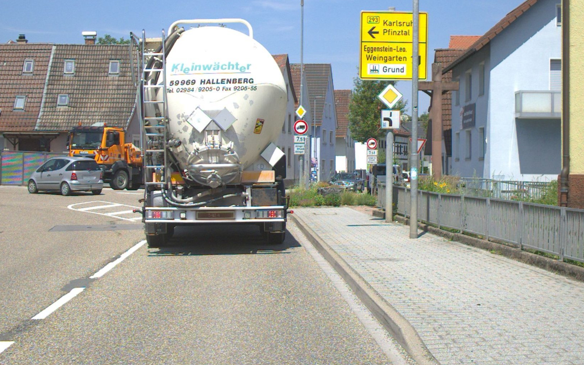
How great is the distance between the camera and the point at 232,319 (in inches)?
475

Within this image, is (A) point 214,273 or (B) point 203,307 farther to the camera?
(A) point 214,273

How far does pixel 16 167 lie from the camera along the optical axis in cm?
6501

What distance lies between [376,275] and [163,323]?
13.5ft

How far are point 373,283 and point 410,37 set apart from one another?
44.3ft

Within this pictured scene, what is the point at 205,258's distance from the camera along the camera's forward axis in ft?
65.0

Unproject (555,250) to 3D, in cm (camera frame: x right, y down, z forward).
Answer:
(335, 85, 1572)

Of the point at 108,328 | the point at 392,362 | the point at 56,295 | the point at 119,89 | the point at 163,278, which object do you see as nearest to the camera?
the point at 392,362

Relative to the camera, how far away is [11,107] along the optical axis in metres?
70.9

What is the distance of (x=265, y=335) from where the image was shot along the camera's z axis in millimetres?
10925

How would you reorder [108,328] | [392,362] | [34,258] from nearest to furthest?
[392,362]
[108,328]
[34,258]

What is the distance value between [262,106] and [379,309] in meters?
7.79

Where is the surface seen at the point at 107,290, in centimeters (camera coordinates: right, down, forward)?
(-223, 130, 1486)

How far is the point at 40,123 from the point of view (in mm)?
69730

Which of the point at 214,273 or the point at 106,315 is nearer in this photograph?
the point at 106,315

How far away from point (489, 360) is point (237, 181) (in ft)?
36.8

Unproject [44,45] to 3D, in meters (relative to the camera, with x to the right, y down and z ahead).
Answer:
(-14.79, -8.14, 73.55)

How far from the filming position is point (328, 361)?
9533mm

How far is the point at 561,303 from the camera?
39.6 feet

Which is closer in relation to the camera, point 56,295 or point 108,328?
point 108,328

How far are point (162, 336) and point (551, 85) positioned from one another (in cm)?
3891

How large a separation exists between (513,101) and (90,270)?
32.6 meters

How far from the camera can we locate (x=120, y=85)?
72065 mm
